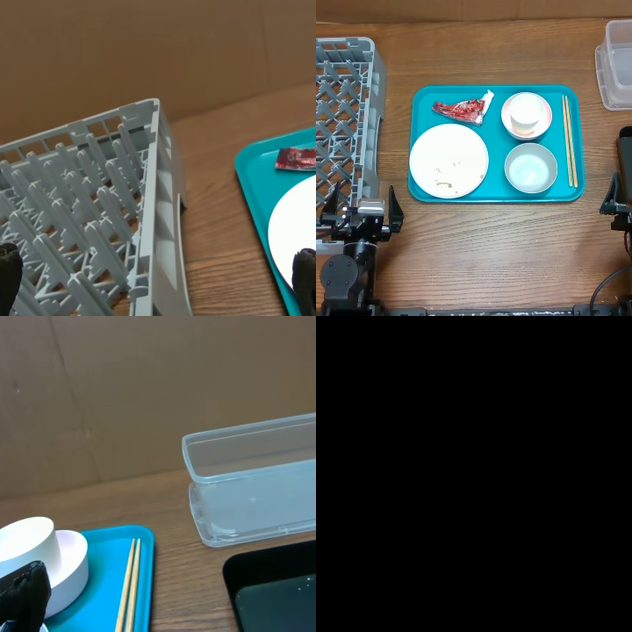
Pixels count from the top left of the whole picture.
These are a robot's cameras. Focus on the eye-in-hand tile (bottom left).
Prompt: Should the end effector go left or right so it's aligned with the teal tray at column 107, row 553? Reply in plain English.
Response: The teal tray at column 107, row 553 lies to the gripper's left.

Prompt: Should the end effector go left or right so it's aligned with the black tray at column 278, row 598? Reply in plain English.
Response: The black tray at column 278, row 598 lies to the gripper's right.

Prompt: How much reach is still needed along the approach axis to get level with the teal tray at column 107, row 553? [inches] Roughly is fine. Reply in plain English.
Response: Only counting the approach direction, the teal tray at column 107, row 553 is forward of the fingertip plane by 10 inches.

